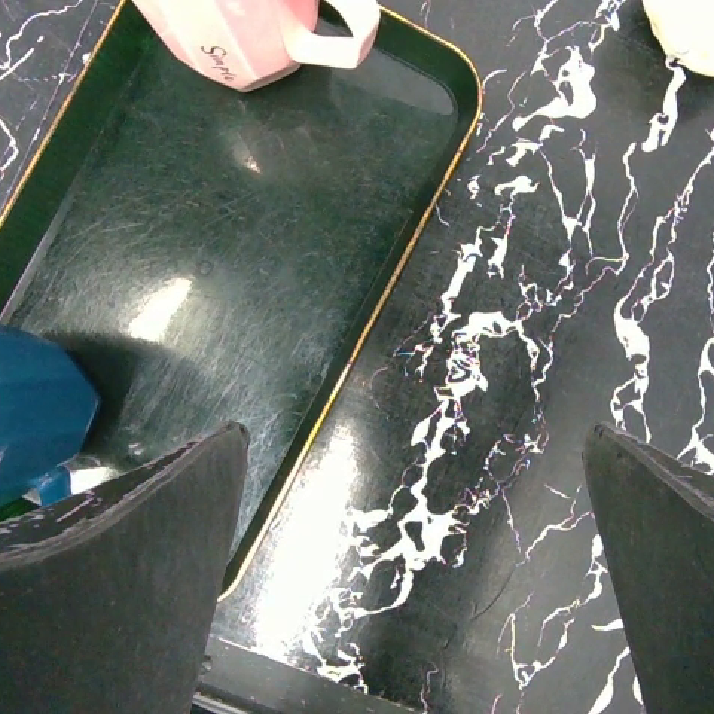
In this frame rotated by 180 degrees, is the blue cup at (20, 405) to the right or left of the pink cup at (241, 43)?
Right
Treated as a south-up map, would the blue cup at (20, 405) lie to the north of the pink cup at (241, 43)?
Yes
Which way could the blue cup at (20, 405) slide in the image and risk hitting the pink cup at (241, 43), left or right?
Right
